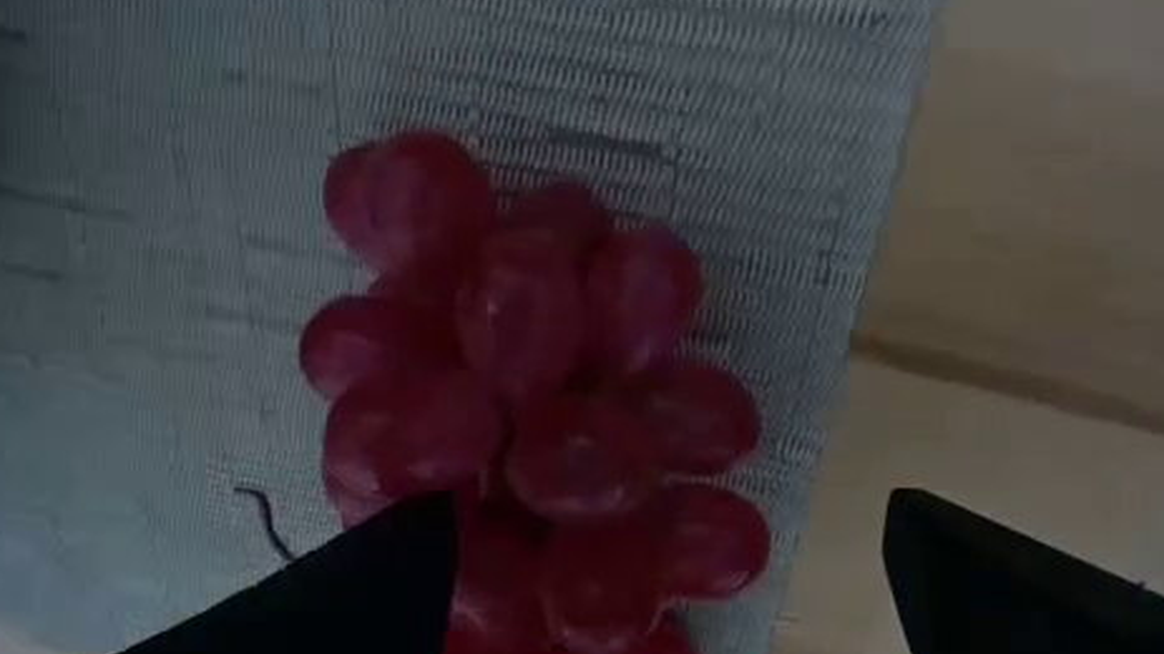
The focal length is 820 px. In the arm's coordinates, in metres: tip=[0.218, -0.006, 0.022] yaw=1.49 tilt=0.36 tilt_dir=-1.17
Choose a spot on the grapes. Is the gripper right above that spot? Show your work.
Grapes: at (539, 499)
Where the gripper would land: (698, 509)
Error right in the picture ≈ -0.019 m
Error up in the picture ≈ 0.006 m
Picture right, in the arm's axes = (cos(yaw), sin(yaw)) = (cos(1.49), sin(1.49)) = (0.081, 0.997)
Picture up, in the arm's axes = (-sin(yaw), cos(yaw)) = (-0.997, 0.081)
Move = error right * picture right + error up * picture up = -0.019 * (0.081, 0.997) + 0.006 * (-0.997, 0.081) = (-0.008, -0.018) m
Target = tip + move = (0.218, -0.006) + (-0.008, -0.018) = (0.210, -0.024) m
Distance to move = sqrt((-0.008)^2 + (-0.018)^2) = 0.01970 m
Lined up (within 0.02 m)? 0.01970 < 0.02, so yes
